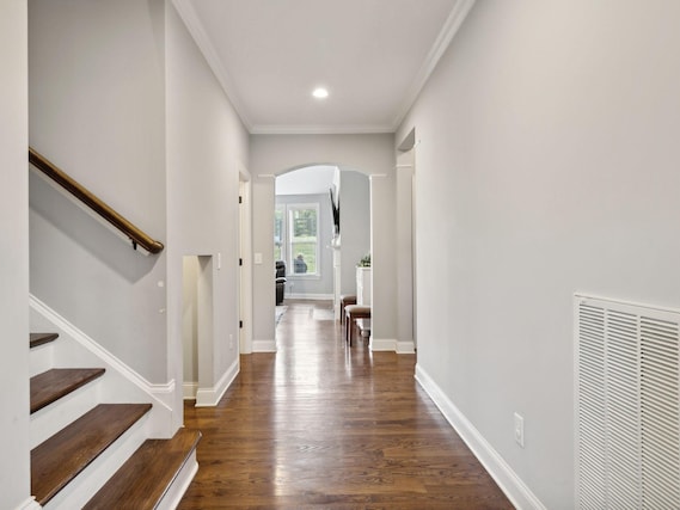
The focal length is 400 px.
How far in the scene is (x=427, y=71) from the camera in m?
3.24

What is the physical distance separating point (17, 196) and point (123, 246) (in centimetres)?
108

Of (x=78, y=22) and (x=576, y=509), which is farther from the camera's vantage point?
(x=78, y=22)

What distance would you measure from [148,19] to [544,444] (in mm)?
2766

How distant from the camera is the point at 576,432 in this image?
1.41 meters

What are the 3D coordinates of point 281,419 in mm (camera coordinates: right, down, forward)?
(-409, 1142, 2778)

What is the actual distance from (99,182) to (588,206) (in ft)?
7.32

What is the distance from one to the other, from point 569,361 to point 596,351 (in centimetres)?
17

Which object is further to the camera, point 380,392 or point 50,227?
point 380,392

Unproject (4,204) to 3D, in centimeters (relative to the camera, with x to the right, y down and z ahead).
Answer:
(-86, -13, 100)

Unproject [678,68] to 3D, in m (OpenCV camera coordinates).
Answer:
(0.83, -0.46, 1.03)

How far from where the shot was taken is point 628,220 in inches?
47.0

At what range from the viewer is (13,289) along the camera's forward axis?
1.03 metres

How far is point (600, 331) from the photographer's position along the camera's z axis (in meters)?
1.30

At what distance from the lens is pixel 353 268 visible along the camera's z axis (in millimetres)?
7632

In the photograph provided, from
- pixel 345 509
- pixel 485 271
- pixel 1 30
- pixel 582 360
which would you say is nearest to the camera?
pixel 1 30

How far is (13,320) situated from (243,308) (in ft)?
11.8

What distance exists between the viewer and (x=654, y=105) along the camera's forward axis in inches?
43.1

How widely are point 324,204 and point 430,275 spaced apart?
7268mm

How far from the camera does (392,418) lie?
2825 millimetres

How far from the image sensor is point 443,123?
114 inches

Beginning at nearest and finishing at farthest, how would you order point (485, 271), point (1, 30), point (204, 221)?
point (1, 30) → point (485, 271) → point (204, 221)

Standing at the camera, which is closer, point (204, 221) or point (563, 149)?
point (563, 149)
